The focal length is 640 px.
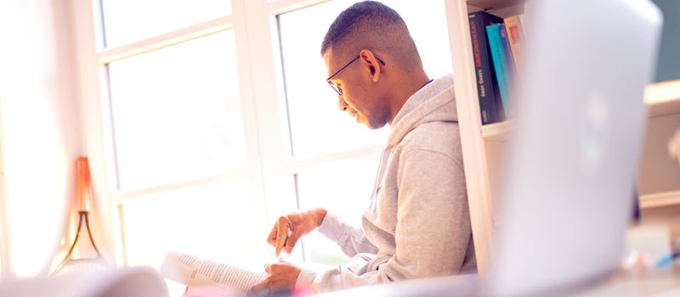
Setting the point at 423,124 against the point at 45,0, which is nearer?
the point at 423,124

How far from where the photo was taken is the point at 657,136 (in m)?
1.49

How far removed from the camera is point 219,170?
2.30m

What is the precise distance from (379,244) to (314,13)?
42.0 inches

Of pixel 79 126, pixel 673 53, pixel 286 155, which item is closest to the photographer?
pixel 673 53

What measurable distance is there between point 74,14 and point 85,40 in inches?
5.2

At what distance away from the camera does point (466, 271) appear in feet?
4.22

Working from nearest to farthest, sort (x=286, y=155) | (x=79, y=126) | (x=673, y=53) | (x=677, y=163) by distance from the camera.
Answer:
1. (x=673, y=53)
2. (x=677, y=163)
3. (x=286, y=155)
4. (x=79, y=126)

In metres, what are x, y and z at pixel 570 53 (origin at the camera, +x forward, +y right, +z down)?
(0.44, 0.16, -0.07)

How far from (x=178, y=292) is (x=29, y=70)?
3.32ft

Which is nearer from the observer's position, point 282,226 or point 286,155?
point 282,226

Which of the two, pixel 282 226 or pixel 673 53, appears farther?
pixel 282 226

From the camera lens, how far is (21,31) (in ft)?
7.84

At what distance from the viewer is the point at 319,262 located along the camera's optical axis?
2162mm

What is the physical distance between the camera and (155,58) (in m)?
2.53

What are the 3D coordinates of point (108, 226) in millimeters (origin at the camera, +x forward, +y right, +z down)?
(2432, -879, 298)

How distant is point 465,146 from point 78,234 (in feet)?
5.54

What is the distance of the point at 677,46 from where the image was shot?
117 centimetres

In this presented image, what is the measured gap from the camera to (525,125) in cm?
39

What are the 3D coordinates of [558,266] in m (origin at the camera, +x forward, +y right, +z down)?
(0.45, 0.15, 0.08)

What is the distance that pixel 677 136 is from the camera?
1.40 m

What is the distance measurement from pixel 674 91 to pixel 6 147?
2102 millimetres

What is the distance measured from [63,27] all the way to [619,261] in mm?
2491
